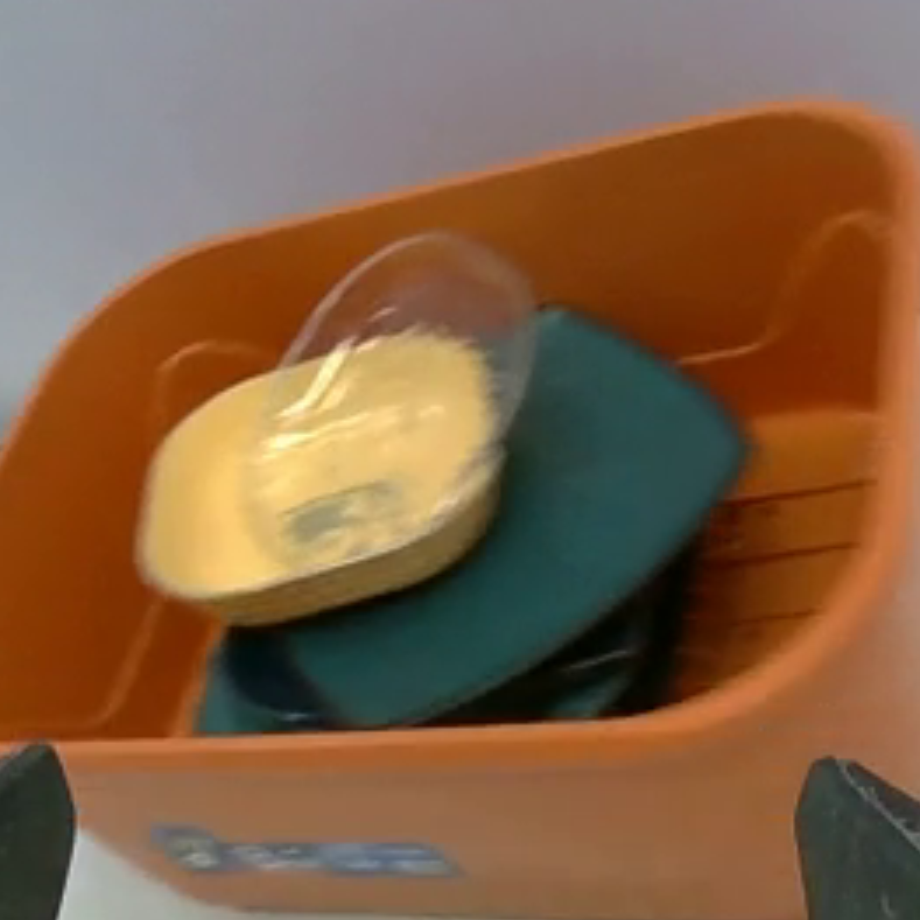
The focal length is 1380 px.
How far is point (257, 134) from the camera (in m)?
0.656
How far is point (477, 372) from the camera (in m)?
0.537
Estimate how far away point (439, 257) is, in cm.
57.6
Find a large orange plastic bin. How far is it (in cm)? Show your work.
Pixel: (753, 243)
Endpoints: (419, 190), (419, 911)
Size in the image = 911 - 190 = 721 px
True size ≈ 29.1 cm
Depth = focal length * true size / size in the image = 1380 * 29.1 / 721 = 55.7 cm
